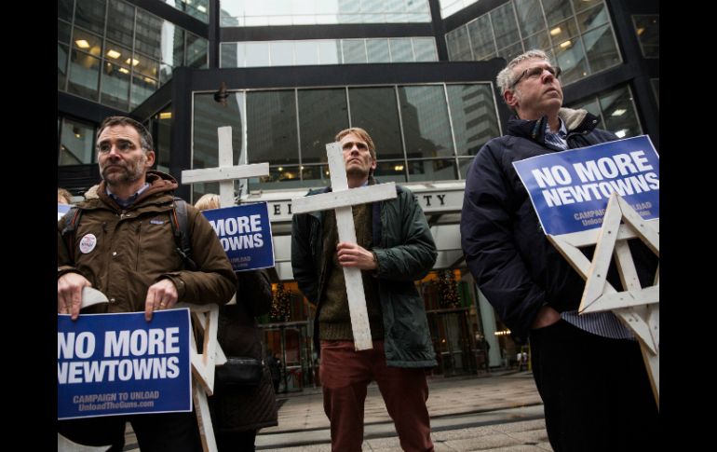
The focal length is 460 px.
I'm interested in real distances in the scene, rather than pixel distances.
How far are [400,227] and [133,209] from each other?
1.48 m

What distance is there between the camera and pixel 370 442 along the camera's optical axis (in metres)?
4.42

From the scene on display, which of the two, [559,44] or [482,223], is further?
[559,44]

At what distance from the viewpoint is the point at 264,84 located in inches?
556

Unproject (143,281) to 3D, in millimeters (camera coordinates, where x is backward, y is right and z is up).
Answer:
(-1994, -924, -241)

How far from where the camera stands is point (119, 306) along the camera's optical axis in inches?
76.9

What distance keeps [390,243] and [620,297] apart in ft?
4.38

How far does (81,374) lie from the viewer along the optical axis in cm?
179

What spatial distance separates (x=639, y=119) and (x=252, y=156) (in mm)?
13188

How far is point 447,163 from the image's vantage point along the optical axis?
13648 millimetres

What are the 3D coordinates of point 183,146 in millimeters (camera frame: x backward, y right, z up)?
(-13031, -4912, 2227)

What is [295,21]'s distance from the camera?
19.1 metres

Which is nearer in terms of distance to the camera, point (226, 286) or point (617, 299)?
point (617, 299)

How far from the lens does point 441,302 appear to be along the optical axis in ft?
58.1

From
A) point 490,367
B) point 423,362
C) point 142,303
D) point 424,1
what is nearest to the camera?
point 142,303

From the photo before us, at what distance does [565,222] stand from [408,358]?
3.51ft

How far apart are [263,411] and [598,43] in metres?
19.4

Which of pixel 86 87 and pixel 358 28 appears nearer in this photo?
pixel 86 87

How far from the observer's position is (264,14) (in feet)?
62.7

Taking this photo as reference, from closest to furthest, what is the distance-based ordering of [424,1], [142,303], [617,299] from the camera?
[617,299], [142,303], [424,1]

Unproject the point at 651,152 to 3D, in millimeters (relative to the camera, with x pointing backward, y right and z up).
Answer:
(-2016, 1274, 320)

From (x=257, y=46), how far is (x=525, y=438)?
18.2 m

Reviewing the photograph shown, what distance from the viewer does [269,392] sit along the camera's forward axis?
8.42ft
